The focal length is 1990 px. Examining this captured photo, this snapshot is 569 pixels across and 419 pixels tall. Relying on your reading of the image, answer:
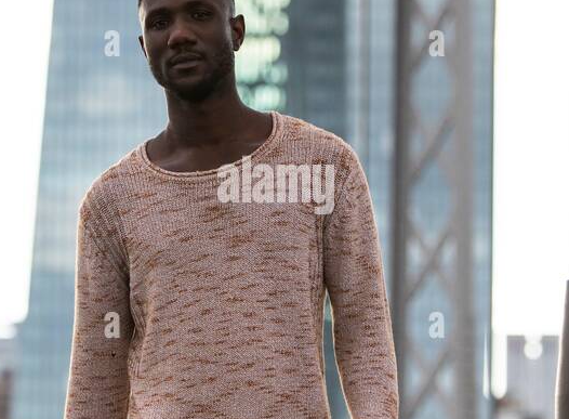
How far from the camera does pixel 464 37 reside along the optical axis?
48.0ft

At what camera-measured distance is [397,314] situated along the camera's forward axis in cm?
1489

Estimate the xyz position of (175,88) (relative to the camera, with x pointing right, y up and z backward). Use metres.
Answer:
(-0.21, 0.23, -3.82)

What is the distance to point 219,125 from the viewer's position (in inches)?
152

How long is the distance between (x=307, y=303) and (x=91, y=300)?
447 millimetres

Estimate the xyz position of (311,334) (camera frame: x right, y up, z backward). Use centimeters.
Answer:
(5, -24, -379)

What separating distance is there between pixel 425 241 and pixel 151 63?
35.3 feet

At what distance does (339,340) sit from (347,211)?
0.25m

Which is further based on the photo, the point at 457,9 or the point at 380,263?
the point at 457,9

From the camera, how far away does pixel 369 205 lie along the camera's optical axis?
388 cm

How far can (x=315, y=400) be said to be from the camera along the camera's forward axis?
12.3ft

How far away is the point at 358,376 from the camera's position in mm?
3864

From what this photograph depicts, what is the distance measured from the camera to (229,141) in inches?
152

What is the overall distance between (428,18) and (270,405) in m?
11.0

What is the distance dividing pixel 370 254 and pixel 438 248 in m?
10.5

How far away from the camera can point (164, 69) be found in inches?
150

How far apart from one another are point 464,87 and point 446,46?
329mm

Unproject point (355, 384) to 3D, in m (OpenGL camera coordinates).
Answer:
(0.14, -0.34, -3.87)

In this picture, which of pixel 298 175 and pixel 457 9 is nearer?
pixel 298 175

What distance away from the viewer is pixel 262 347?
374 cm
